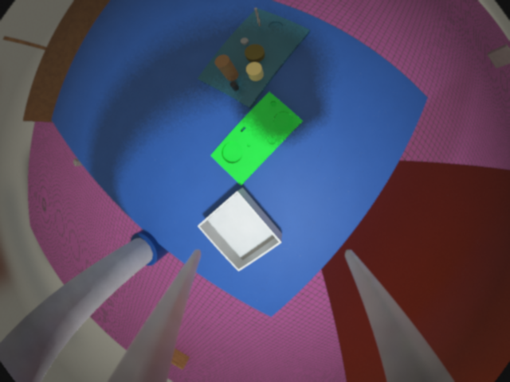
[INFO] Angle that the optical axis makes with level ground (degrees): 77 degrees
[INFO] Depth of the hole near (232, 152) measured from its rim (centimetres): 0.7 cm
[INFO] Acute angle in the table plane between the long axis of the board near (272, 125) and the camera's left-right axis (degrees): 47 degrees
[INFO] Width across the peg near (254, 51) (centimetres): 3.6 cm
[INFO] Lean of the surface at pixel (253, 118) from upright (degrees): 90 degrees
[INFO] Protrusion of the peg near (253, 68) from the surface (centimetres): 2.5 cm
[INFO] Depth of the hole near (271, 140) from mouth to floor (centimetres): 0.4 cm
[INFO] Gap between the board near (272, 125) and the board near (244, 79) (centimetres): 0.5 cm
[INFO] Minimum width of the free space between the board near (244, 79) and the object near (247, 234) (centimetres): 14.5 cm
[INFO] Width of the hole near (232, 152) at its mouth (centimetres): 3.9 cm
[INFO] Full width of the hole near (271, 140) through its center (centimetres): 1.5 cm
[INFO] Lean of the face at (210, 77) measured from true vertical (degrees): 90 degrees
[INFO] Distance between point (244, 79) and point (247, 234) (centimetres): 28.9 cm
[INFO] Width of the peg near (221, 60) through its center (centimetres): 2.4 cm
